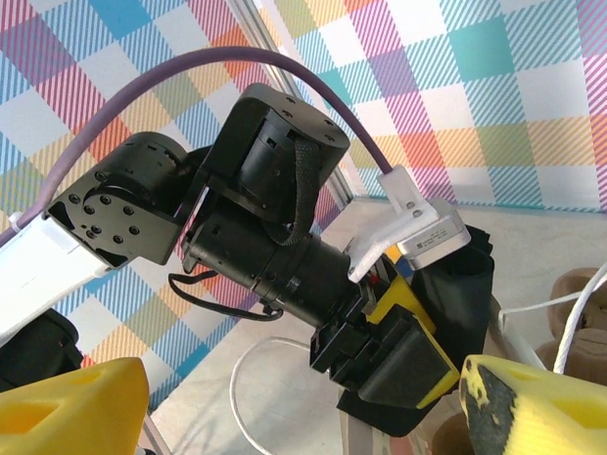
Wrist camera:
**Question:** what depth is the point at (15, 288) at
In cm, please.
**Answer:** 26.7 cm.

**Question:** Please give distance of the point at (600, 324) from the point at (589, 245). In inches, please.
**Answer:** 7.4 in.

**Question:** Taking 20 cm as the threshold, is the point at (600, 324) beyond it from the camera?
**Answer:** Yes.

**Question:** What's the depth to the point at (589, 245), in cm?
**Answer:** 59.5 cm.

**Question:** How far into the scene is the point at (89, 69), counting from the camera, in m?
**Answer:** 0.697 m.

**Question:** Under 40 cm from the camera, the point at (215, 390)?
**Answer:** No.

